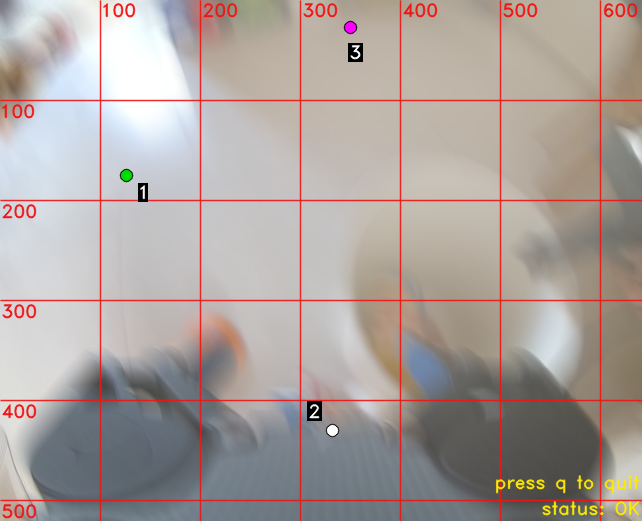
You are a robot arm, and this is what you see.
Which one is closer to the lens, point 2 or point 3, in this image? Point 2.
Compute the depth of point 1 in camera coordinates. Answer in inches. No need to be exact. Its depth is about 22 inches.
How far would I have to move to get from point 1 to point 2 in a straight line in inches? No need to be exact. Estimated: 29 inches.
